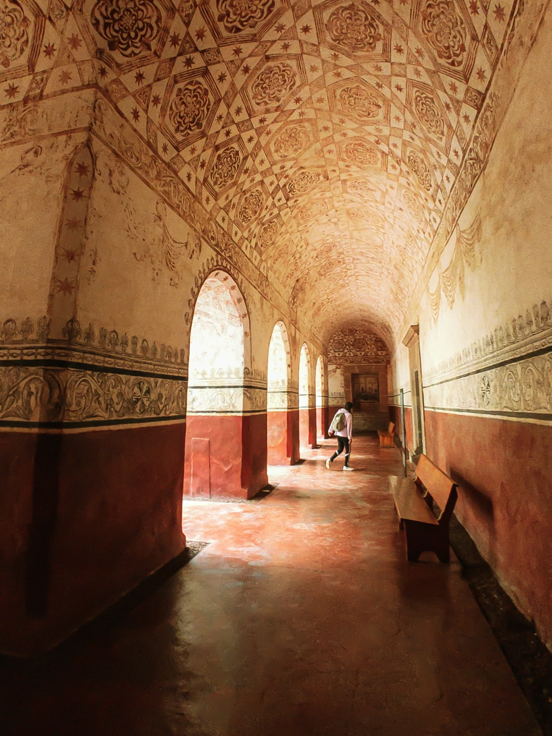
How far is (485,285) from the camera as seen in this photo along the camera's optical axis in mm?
3368

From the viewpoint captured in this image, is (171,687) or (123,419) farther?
(123,419)

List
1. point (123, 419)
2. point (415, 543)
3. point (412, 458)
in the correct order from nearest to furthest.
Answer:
point (123, 419)
point (415, 543)
point (412, 458)

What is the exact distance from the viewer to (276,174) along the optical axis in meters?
5.35

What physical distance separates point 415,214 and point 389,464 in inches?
248

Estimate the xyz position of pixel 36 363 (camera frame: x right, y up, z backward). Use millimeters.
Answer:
(-1482, 49, -2796)

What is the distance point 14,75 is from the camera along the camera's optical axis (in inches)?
121

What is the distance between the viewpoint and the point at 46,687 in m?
2.40

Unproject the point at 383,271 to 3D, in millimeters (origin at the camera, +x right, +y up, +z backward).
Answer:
(2343, 2127, -9342)

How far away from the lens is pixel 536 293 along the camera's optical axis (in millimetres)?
2384

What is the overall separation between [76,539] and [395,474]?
6.83 m

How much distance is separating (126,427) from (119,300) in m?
0.95

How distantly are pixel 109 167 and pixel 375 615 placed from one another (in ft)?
11.8

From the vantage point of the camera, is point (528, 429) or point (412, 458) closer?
point (528, 429)

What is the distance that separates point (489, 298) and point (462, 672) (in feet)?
7.74

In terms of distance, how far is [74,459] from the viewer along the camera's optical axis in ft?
9.49

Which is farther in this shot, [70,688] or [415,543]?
[415,543]

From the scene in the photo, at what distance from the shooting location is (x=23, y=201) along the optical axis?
9.76ft

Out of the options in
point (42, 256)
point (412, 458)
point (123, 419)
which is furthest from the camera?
point (412, 458)

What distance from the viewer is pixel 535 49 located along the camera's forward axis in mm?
2128

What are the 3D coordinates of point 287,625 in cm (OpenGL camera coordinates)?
(8, -158, -293)

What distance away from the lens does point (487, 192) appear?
3.15 m

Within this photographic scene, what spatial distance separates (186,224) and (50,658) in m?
3.49
